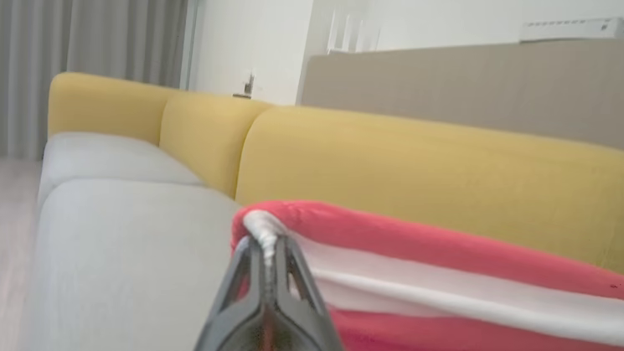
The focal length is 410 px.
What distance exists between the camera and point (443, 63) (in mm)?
1166

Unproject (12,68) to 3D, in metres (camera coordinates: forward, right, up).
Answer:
(2.652, -2.044, 0.748)

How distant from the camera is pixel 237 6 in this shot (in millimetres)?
2368

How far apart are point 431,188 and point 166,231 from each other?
1.666 feet

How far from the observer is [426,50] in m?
1.224

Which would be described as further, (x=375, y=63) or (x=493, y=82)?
(x=375, y=63)

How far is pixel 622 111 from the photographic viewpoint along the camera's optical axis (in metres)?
0.805

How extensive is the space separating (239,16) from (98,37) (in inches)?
50.87

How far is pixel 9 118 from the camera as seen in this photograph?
2.683 m

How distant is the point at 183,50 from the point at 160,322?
10.271 ft

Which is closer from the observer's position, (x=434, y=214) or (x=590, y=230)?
(x=590, y=230)

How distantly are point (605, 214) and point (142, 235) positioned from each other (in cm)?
72.5

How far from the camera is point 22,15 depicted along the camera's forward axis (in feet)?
8.640

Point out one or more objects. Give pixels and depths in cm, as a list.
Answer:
- sofa seat (125, 277): 57.6 cm

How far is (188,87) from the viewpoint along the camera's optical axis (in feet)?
10.042

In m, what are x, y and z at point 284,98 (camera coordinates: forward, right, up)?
(1.834, -0.124, 0.334)

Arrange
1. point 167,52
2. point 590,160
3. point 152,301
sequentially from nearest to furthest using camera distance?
point 152,301 → point 590,160 → point 167,52

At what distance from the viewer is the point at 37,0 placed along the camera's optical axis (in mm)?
2669
